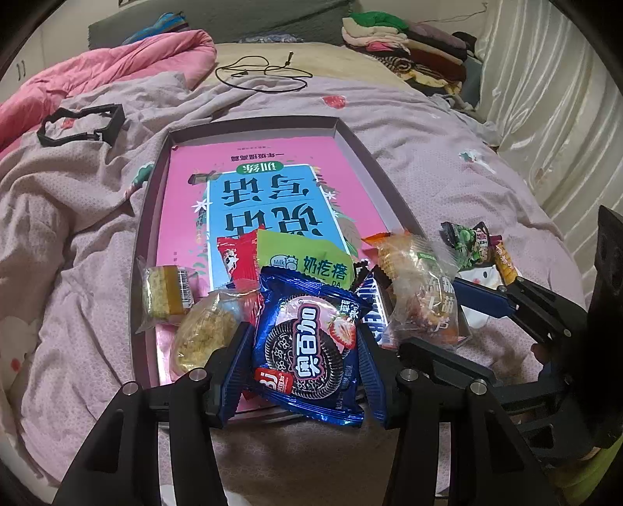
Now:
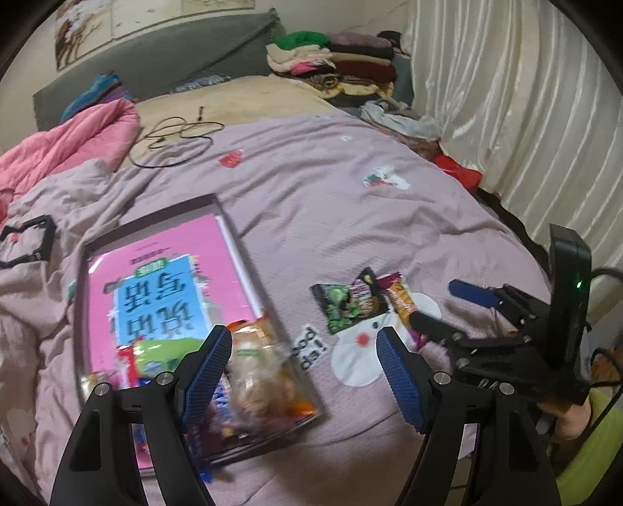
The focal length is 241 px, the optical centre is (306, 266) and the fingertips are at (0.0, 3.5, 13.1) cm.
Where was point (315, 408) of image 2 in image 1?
[468, 333]
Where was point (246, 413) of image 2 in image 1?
[426, 324]
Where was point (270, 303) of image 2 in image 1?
[416, 223]
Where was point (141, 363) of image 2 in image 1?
[261, 257]
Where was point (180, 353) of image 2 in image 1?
[321, 253]
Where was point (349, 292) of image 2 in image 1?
[475, 236]
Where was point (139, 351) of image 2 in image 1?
[257, 243]
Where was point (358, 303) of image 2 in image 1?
[479, 249]
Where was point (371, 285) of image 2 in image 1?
[487, 237]
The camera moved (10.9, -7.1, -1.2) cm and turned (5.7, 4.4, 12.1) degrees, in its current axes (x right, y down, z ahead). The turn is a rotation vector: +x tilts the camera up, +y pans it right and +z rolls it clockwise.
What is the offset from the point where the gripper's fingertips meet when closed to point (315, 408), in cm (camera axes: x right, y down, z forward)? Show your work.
Same point in image 1: (468, 333)
Lens distortion: too large to triangulate
Estimated depth ≈ 16.4 cm
Right of the camera ≈ 0.7 cm
Down from the camera ≈ 11.1 cm
From the fingertips = (right, down, depth) - fingertips = (0.7, 11.1, 16.4) - (0.0, 3.5, 13.1) = (0.7, 7.6, 3.3) cm
Would the fingertips close on that exact spot? no
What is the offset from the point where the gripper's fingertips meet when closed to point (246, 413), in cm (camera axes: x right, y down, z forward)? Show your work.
Same point in image 1: (426, 324)
Lens distortion: too large to triangulate
Estimated depth ≈ 14.2 cm
Right of the camera ≈ -4.2 cm
Down from the camera ≈ 10.2 cm
From the fingertips = (right, down, depth) - fingertips = (-4.2, 10.2, 14.2) - (0.0, 3.5, 13.1) = (-4.2, 6.7, 1.1) cm
Would the fingertips close on that exact spot? no
